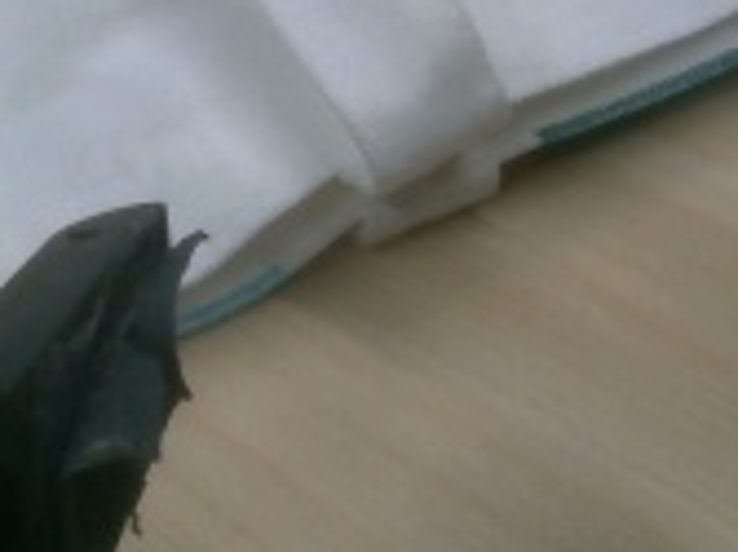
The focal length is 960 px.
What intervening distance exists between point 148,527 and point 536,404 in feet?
0.200

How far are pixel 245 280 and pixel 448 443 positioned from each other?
0.141 feet

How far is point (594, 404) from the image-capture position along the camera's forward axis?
14.9cm

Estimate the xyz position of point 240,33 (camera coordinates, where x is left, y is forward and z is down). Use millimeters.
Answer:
(23, 170, -44)

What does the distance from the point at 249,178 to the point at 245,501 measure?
0.052 metres

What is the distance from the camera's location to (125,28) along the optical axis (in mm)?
185

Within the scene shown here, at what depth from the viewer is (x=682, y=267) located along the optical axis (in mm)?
160

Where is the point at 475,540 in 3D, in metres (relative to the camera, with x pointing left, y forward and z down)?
(-0.015, 0.140, 0.038)

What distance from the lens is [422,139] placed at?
0.476 feet

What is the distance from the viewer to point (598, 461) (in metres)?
0.144

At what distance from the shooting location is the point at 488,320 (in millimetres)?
157

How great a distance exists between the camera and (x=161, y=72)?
0.584 ft

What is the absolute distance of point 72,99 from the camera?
0.181 metres

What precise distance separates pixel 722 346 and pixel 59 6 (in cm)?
14.1

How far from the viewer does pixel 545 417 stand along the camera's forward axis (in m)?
0.148

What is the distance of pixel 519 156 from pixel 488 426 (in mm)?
52

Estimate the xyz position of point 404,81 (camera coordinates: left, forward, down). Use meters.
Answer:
(-0.006, 0.145, -0.030)

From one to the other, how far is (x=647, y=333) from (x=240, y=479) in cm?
6.7
